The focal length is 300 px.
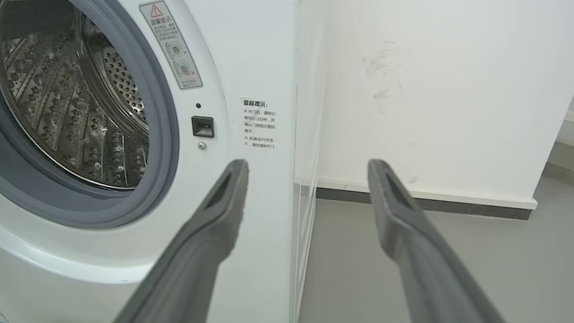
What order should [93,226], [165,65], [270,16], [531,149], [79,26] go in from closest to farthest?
[270,16]
[165,65]
[93,226]
[79,26]
[531,149]

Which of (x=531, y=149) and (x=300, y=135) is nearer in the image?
(x=300, y=135)

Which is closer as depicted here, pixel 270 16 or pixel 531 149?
pixel 270 16

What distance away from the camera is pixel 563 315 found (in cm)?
62.6

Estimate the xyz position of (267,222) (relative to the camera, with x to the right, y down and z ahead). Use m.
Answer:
(-0.021, 0.067, 0.342)

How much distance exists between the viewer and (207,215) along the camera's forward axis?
87 mm

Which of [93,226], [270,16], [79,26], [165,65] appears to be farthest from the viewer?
[79,26]

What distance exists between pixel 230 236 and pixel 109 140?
76.5cm

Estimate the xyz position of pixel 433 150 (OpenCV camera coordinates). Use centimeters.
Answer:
(44.0, -3.4, 88.6)

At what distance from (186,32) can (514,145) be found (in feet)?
3.049

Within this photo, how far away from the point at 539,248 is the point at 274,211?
2.932ft

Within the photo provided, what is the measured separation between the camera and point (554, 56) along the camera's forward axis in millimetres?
711

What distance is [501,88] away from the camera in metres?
0.770

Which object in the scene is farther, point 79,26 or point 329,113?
point 329,113

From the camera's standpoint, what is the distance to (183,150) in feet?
1.122

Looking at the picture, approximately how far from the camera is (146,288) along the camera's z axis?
0.067 metres

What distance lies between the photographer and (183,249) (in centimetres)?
7.6

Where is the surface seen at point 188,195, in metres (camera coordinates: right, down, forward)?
(-0.117, 0.040, 0.371)

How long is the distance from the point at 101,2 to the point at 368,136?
763 millimetres

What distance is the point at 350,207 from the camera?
3.287 feet

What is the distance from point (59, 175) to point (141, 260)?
0.671 feet

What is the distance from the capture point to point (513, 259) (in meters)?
0.781

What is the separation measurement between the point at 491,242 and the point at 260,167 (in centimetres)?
84.6
